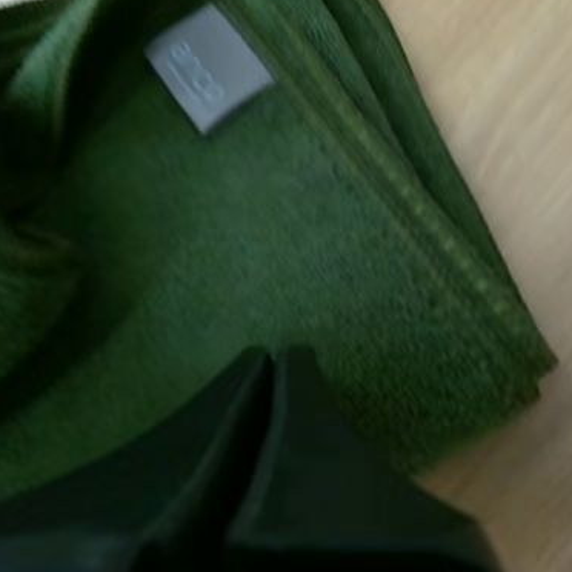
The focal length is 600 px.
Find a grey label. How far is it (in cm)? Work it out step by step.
Position in the image: (209, 66)
Endpoints: (171, 93), (244, 38)
Apparent size = sqrt((244 - 171)^2 + (93 - 38)^2) = 91 px
Physical size ≈ 2.5 cm
Depth = focal length * physical size / apparent size = 600 * 2.5 / 91 = 16.5 cm
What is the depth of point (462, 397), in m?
0.13
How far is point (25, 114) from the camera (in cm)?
16.2
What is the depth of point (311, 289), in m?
0.14
